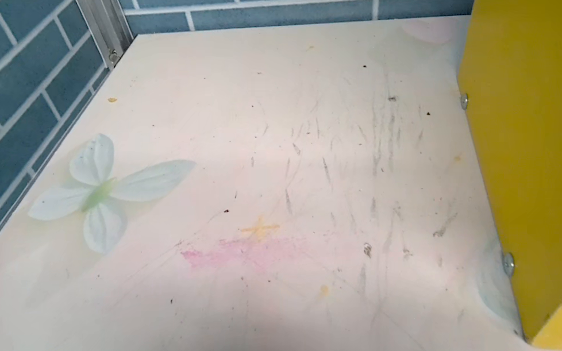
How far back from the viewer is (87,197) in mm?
279

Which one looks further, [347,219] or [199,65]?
[199,65]

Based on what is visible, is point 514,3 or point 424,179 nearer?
point 514,3

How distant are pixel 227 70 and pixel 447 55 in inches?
7.87

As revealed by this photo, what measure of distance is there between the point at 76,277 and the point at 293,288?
0.133 m

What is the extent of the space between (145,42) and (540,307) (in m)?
0.409

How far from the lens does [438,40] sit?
353 mm

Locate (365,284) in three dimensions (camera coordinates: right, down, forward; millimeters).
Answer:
(45, 54, 210)

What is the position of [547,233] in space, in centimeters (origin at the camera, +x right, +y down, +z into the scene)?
(11.1, 2.2, 16.4)

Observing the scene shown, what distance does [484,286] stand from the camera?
0.202m

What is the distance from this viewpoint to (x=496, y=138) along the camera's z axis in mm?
226

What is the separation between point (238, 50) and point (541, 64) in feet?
0.910

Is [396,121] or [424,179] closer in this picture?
[424,179]

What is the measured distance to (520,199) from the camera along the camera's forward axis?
0.191m

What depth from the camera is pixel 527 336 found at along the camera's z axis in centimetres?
18.2

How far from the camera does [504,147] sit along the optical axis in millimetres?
211

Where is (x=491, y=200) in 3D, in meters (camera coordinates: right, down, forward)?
(0.124, 0.014, 0.232)

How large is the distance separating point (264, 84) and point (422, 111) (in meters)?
0.136

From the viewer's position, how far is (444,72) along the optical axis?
0.322m

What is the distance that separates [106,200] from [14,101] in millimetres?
165

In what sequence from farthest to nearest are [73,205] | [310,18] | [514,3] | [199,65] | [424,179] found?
[310,18] → [199,65] → [73,205] → [424,179] → [514,3]

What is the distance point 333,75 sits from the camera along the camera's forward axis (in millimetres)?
338

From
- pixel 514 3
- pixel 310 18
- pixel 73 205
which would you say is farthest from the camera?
pixel 310 18
